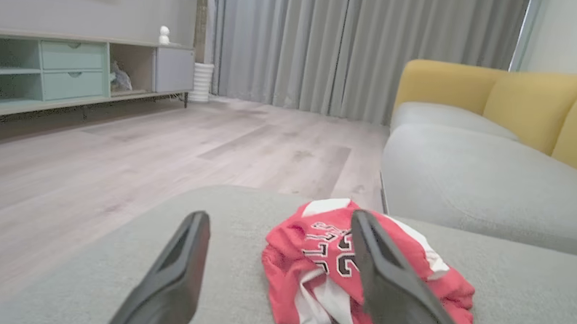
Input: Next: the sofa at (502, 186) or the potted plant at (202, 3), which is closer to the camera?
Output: The sofa.
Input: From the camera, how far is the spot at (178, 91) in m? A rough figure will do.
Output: Roughly 2.9 metres.
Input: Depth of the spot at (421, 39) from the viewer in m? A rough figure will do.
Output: Approximately 3.5 metres.
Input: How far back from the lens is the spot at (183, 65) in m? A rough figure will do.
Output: Looks like 2.9 metres.
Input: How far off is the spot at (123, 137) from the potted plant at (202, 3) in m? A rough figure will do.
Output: It comes to 1.8 metres.
